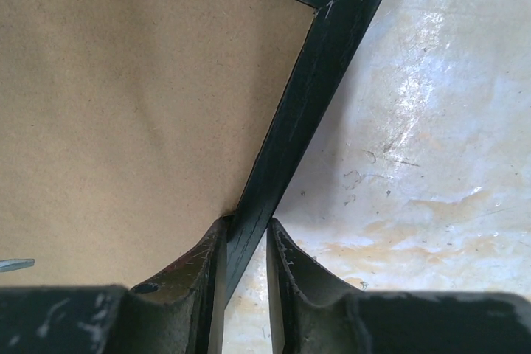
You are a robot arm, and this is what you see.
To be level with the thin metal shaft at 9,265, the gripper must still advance 16 millimetres.
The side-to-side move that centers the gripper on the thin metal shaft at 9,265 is 169 millimetres left.
